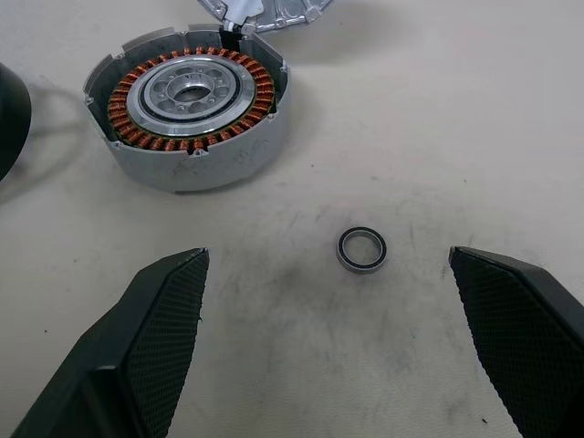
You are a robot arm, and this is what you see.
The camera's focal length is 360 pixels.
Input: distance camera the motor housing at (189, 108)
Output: 6.0 inches
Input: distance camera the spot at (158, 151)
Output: 5.5 inches
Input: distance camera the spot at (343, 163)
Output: 6.3 inches
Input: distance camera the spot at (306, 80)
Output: 7.3 inches
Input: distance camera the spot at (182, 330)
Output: 3.1 inches
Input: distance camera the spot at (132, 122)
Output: 5.8 inches
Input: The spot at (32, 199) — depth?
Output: 5.9 inches
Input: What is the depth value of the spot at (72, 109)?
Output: 6.9 inches
